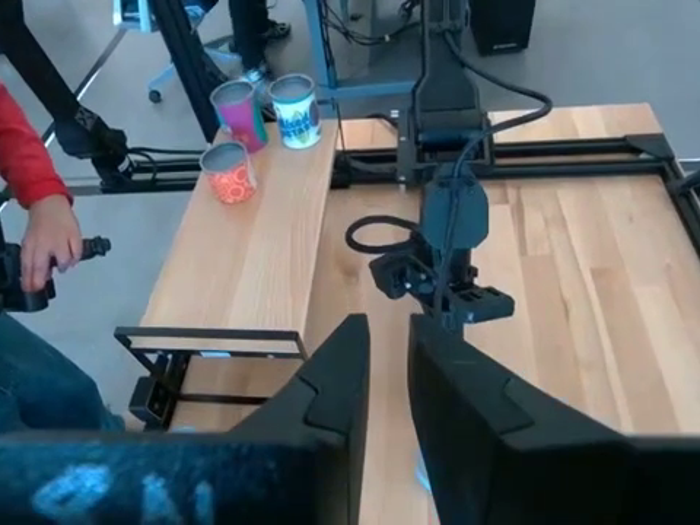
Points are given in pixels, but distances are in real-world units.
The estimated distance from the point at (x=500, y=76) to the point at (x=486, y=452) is 271.4 centimetres.
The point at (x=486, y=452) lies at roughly 6.3 centimetres from the camera.
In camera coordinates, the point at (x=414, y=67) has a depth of 233.6 centimetres.
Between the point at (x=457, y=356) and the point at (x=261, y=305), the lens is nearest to the point at (x=457, y=356).
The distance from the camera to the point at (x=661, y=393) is 57.1 centimetres.
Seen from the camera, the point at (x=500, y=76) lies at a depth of 247.1 centimetres.
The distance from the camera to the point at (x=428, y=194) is 43.4 centimetres.
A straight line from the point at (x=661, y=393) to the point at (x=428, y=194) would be 39.3 centimetres long.
